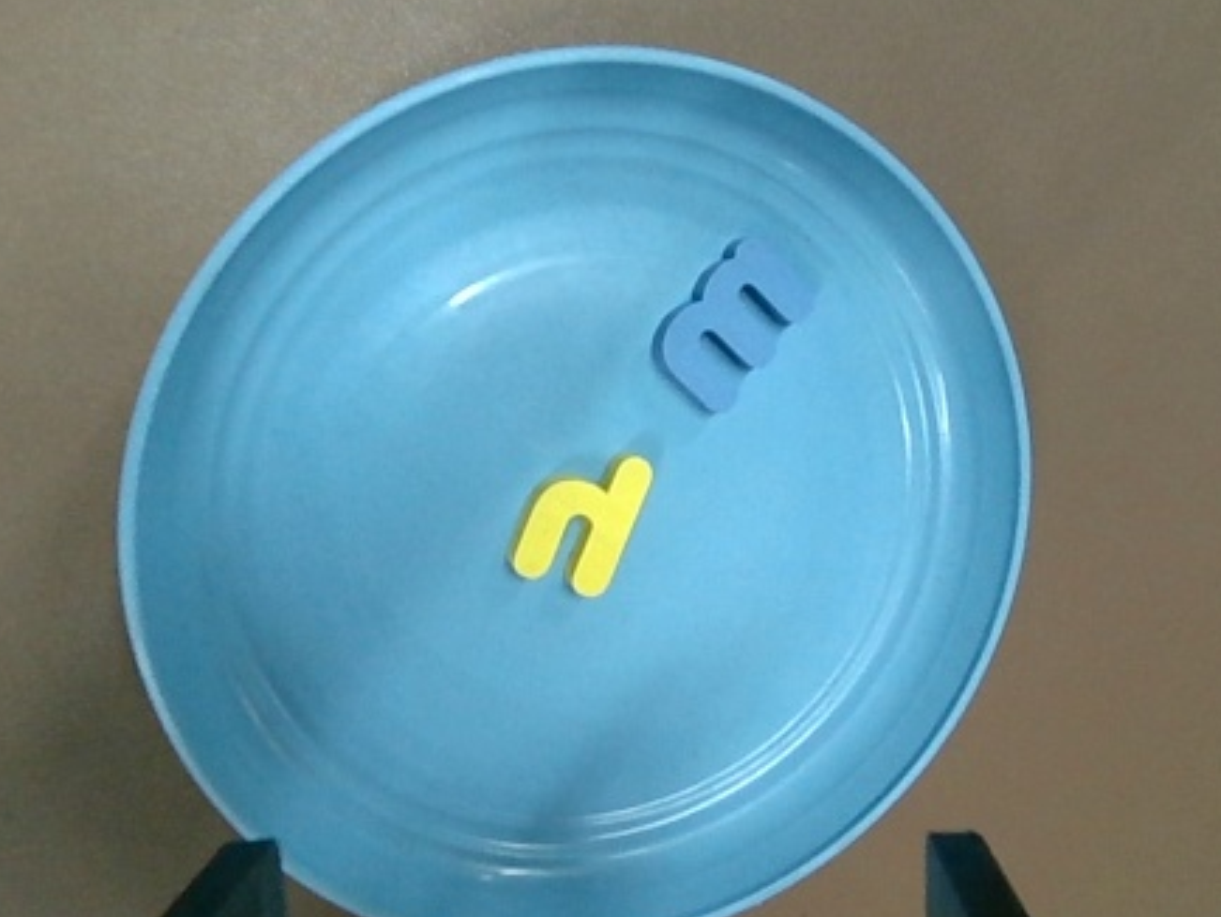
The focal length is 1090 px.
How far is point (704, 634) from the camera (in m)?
0.263
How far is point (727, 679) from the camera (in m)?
0.266
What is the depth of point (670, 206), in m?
0.239
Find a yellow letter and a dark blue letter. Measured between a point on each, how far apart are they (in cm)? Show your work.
Yellow letter: at (611, 524), depth ≈ 24.2 cm
Dark blue letter: at (732, 316), depth ≈ 24.3 cm
Offset in the image plane ≈ 5.4 cm
Depth offset = 24.3 - 24.2 = 0.1 cm
Distance = √(offset in the image plane² + depth offset²) = √(5.4² + 0.1²) = 5.4 cm
